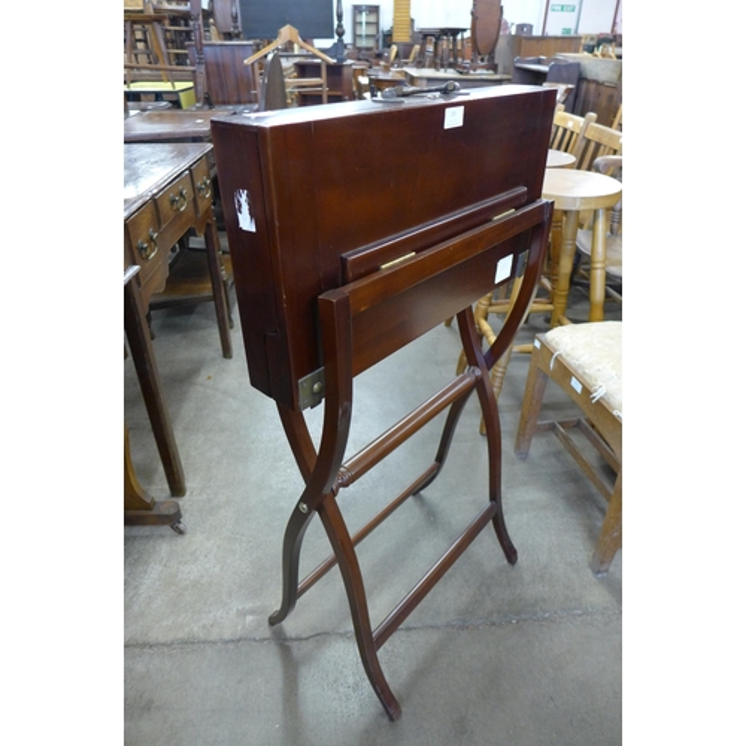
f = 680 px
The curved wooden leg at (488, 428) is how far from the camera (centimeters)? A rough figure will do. 142
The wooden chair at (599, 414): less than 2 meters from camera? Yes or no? yes
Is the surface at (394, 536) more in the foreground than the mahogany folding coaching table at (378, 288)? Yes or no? no
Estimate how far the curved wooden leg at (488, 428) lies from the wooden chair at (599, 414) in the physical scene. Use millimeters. 268
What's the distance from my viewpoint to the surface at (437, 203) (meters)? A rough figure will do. 1.03
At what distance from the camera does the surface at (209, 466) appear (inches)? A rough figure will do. 75
